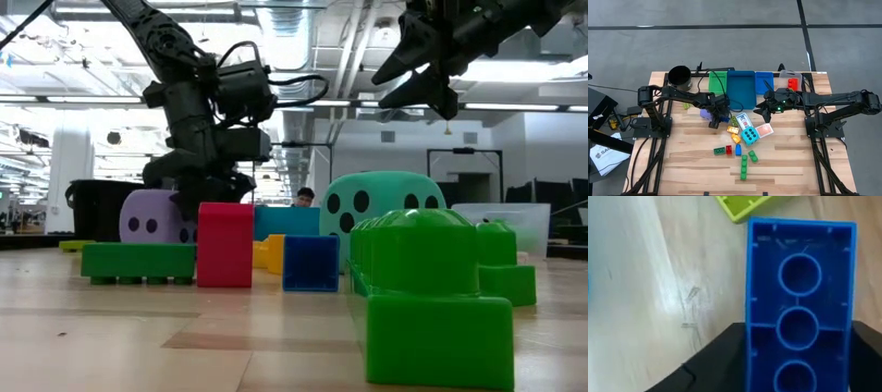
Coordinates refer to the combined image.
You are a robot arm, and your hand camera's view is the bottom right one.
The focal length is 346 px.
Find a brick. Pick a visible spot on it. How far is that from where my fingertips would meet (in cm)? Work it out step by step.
Where the fingertips would meet: pixel (799, 339), depth ≈ 11.0 cm
Brick: pixel (797, 340), depth ≈ 9.5 cm
Forward = object depth − fingertip depth = 9.5 − 11.0 = -1.5 cm
Right of the fingertips ≈ -0.2 cm
Down from the fingertips ≈ -0.2 cm
Straight-line distance = √(forward² + right² + down²) = √((-1.5)² + (-0.2)² + (-0.2)²) = 1.5 cm
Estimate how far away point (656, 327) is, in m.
0.116
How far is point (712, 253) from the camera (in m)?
0.115
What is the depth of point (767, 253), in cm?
9.8
